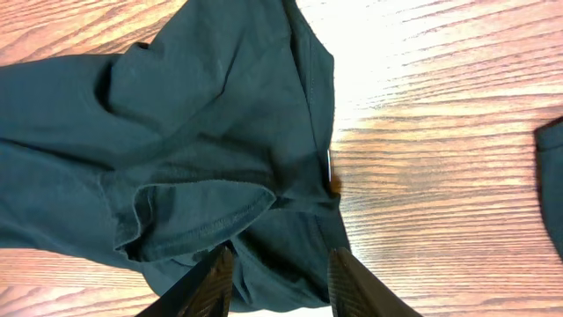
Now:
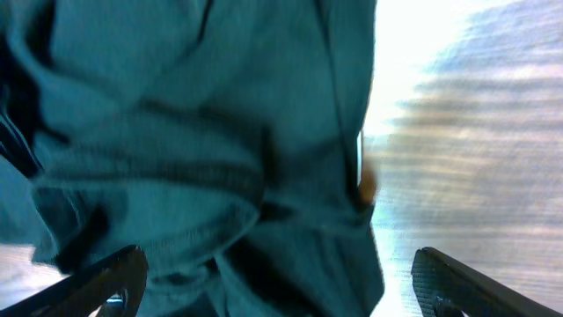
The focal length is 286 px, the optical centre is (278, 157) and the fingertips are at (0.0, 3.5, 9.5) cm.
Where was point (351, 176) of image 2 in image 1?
[324, 178]
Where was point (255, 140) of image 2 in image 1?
[264, 155]
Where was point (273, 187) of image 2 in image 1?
[274, 187]
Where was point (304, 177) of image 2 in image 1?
[296, 179]
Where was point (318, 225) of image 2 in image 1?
[306, 209]
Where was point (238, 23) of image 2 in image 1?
[249, 83]
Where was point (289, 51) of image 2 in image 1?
[282, 100]
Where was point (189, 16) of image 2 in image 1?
[216, 79]
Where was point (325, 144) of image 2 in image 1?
[307, 158]
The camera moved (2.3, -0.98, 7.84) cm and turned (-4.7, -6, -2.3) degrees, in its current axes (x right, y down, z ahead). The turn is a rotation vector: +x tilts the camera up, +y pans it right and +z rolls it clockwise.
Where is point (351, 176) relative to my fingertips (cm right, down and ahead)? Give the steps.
Match in image 1: (324, 178)
Lens distortion: small
Corrected for the turn = (324, 178) rotated by (4.7, 6, 2.3) degrees = (355, 157)
Disparity in y = 157 - 176 = -19 px
Pixels from centre = 157 - 157 = 0 px
Depth = (focal length · move down - pixels from centre · move ahead) / disparity = (286 · (-0.98) - 0 · 7.84) / (-19) = (-280.28 - 0) / (-19) = -280.28 / (-19) = 14.8 cm
Right of the camera = (x - centre x) · depth / focal length = (351 - 278) · 14.8 / 286 = 3.8 cm
Down from the camera = (y - centre y) · depth / focal length = (176 - 157) · 14.8 / 286 = 1.0 cm
Offset = (right, down, depth) - fingertips = (3.8, 1.0, 14.8) - (0.0, 3.5, 9.5) = (3.8, -2.5, 5.3) cm
Would closing now pinch that exact spot? no
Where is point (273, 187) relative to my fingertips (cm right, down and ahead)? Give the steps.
Match in image 1: (274, 187)
Lens distortion: small
Corrected for the turn = (274, 187) rotated by (4.7, 6, 2.3) degrees = (303, 164)
Disparity in x = 303 - 273 = 30 px
Pixels from centre = 303 - 278 = 25 px
Depth = (focal length · move right - pixels from centre · move ahead) / disparity = (286 · 2.3 - 25 · 7.84) / 30 = (657.8 - 196) / 30 = 461.8 / 30 = 15.4 cm
Right of the camera = (x - centre x) · depth / focal length = (273 - 278) · 15.4 / 286 = -0.3 cm
Down from the camera = (y - centre y) · depth / focal length = (187 - 157) · 15.4 / 286 = 1.6 cm
Offset = (right, down, depth) - fingertips = (-0.3, 1.6, 15.4) - (0.0, 3.5, 9.5) = (-0.3, -1.9, 5.9) cm
Would closing now pinch that exact spot? no
